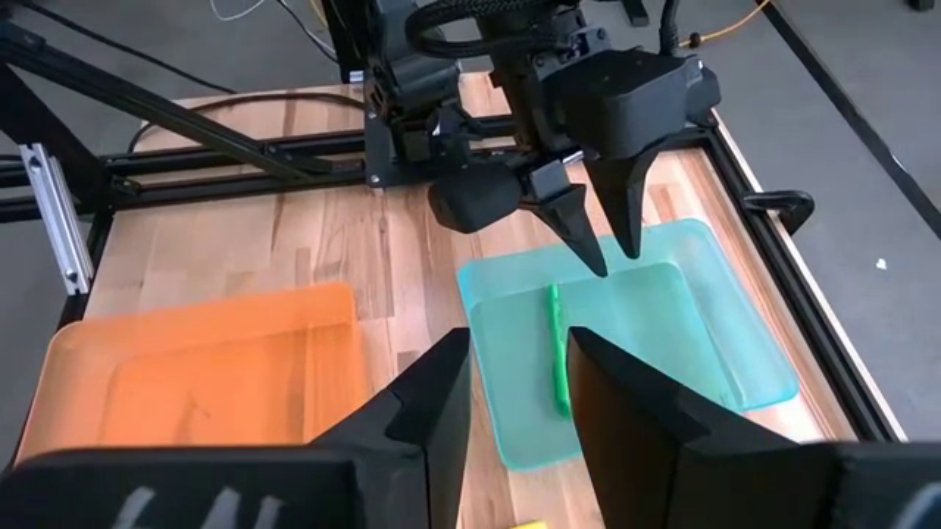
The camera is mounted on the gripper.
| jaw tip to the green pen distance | 381 mm. |
